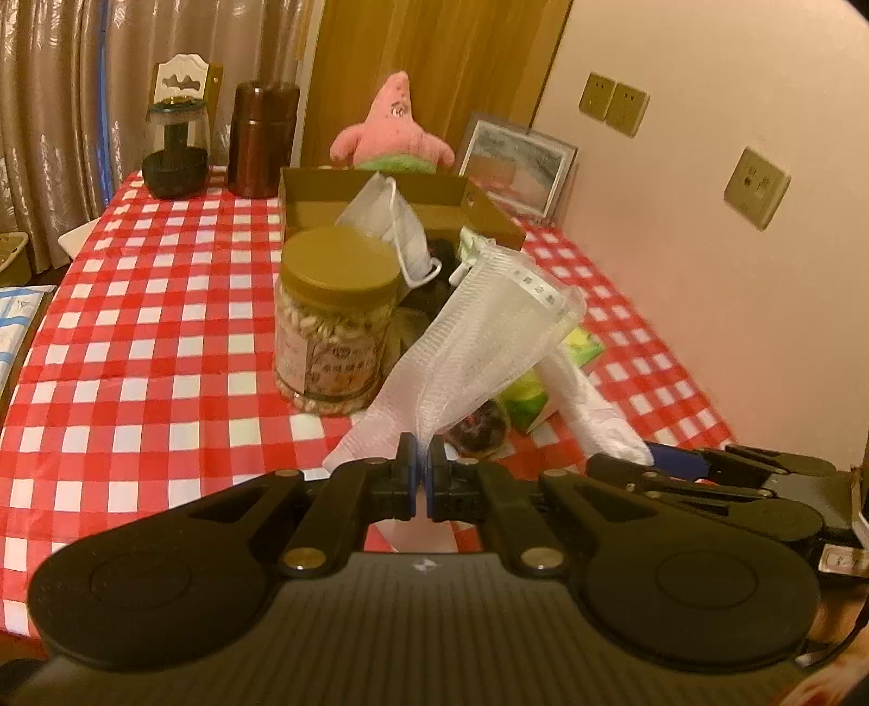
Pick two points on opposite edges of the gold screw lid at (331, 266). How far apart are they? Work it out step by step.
True span ≈ 8.8 cm
Edge pixels: (281, 265), (399, 268)
Apparent span = √((399 - 281)² + (268 - 265)²) = 118 px
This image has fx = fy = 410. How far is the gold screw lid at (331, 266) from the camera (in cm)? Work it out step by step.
Depth = focal length × true span / apparent span = 410 × 8.8 / 118 = 30.6 cm
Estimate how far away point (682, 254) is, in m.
0.519
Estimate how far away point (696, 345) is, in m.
0.510
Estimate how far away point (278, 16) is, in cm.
105.0
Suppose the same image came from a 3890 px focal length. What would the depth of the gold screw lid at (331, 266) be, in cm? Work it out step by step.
Depth = focal length × true span / apparent span = 3890 × 8.8 / 118 = 290.1 cm
